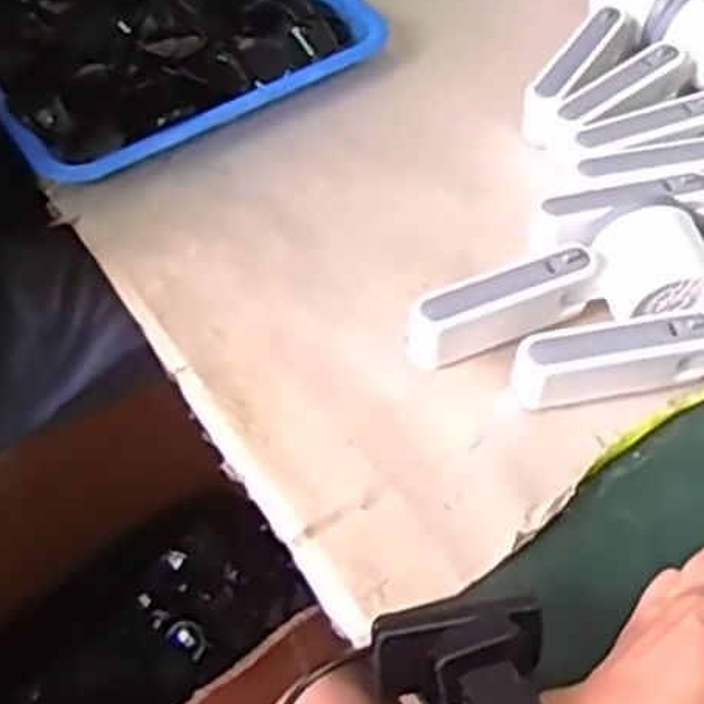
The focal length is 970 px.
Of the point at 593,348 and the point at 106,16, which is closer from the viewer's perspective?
the point at 593,348

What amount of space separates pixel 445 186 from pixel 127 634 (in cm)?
64.1

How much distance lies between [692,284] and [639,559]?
14.3 cm

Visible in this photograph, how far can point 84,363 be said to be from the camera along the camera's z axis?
28.99 inches

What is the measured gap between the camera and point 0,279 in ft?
2.311

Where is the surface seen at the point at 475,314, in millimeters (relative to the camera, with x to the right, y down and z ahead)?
(62, -19, 488)

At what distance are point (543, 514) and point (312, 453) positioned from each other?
0.377 feet

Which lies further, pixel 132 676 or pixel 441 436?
pixel 132 676

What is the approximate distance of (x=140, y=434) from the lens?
3.057 ft

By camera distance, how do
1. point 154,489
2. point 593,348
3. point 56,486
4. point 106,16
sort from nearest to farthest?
point 593,348
point 106,16
point 56,486
point 154,489

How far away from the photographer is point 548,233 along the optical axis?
20.75 inches

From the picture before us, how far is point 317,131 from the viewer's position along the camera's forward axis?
602 mm

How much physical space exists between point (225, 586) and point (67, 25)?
0.616 meters

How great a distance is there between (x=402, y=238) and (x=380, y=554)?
0.189 metres

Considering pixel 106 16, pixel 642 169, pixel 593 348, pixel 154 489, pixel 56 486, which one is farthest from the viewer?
pixel 154 489

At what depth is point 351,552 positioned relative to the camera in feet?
1.517

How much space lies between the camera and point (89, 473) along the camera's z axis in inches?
36.34

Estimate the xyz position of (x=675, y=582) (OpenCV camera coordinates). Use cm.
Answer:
(14.1, 10.0, 43.7)

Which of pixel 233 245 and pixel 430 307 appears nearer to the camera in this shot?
pixel 430 307

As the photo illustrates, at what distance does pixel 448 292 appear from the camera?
19.21 inches

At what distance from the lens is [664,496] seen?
1.591ft

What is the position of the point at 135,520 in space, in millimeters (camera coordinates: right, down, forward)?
(-216, 166, 1003)

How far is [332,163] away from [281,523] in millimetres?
227
